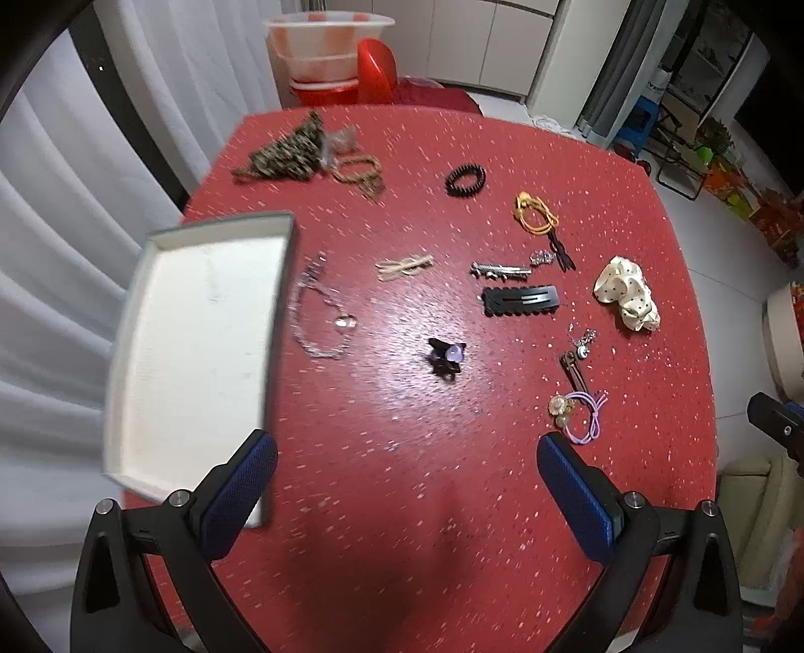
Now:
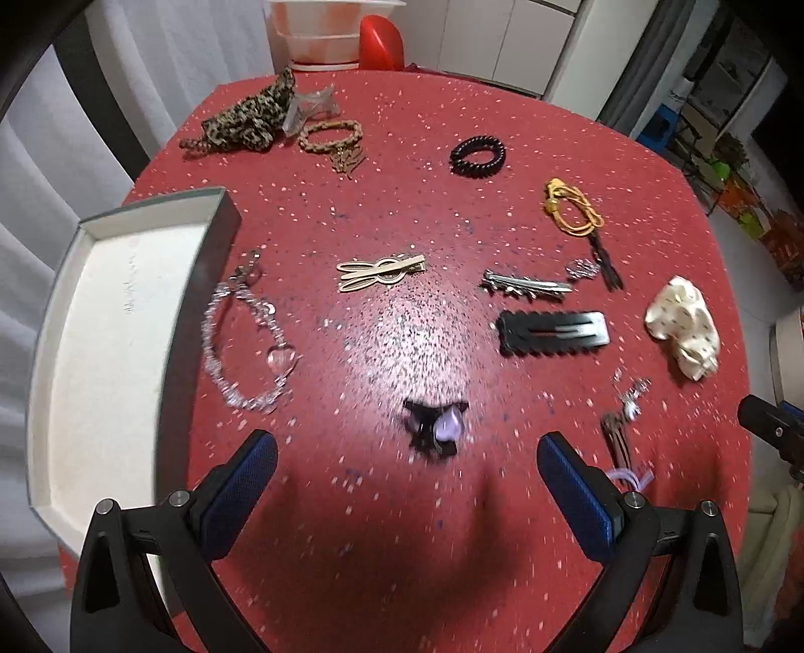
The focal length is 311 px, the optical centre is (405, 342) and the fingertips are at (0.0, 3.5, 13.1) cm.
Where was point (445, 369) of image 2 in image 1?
[450, 325]
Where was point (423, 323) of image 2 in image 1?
[435, 298]
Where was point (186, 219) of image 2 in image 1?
[259, 234]
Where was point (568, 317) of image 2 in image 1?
[530, 290]
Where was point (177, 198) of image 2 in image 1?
[250, 218]
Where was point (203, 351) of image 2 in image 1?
[290, 323]
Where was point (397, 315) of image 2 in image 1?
[417, 294]
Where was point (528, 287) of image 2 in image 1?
[502, 272]
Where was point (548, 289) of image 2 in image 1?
[516, 272]
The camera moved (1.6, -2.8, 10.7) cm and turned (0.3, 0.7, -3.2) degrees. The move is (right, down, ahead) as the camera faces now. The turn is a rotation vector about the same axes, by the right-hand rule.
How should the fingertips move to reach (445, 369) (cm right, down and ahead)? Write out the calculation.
Same point in image 1: (450, 325)
Lens distortion: small
With the camera's turn undone = (450, 325) rotated by (-0.3, -0.7, 3.2) degrees = (447, 329)
Disparity in y = 329 − 369 = -40 px
Pixels from centre = 329 − 342 = -13 px
Depth = (focal length × move down − pixels from centre × move ahead) / disparity = (311 × (-2.8) − (-13) × 10.7) / (-40) = (-870.8 − (-139.1)) / (-40) = -731.7 / (-40) = 18.3 cm
Right of the camera = (x − centre x) × depth / focal length = (445 − 405) × 18.3 / 311 = 2.4 cm
Down from the camera = (y − centre y) × depth / focal length = (369 − 342) × 18.3 / 311 = 1.6 cm
From the fingertips = (right, down, depth) − fingertips = (2.4, 1.6, 18.3) − (0.0, 3.5, 13.1) = (2.4, -1.9, 5.2) cm
Is that point where the fingertips would close? no
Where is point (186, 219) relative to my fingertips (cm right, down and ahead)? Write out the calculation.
Same point in image 1: (259, 234)
Lens distortion: too large to triangulate
Estimated depth ≈ 19.1 cm
Right of the camera ≈ -17.7 cm
Down from the camera ≈ -10.0 cm
From the fingertips = (right, down, depth) − fingertips = (-17.7, -10.0, 19.1) − (0.0, 3.5, 13.1) = (-17.7, -13.5, 6.0) cm
Is that point where the fingertips would close? no
